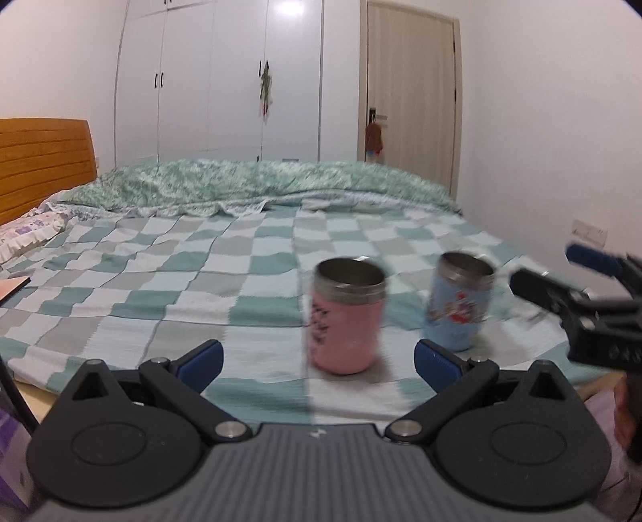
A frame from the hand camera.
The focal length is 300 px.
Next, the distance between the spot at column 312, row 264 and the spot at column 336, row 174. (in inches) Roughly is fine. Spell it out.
Twenty-six inches.
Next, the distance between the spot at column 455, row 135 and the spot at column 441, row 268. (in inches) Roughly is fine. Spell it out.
Ninety-five inches.
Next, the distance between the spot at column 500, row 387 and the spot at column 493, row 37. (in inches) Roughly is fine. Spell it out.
One hundred three inches.
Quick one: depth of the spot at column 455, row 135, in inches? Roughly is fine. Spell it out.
Eighty-seven inches.
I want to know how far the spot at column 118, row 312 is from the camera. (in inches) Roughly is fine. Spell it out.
Fifteen inches.
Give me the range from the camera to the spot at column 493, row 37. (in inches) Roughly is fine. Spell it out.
Fifty-nine inches.
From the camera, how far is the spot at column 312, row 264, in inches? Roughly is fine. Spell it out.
Twenty-four inches.
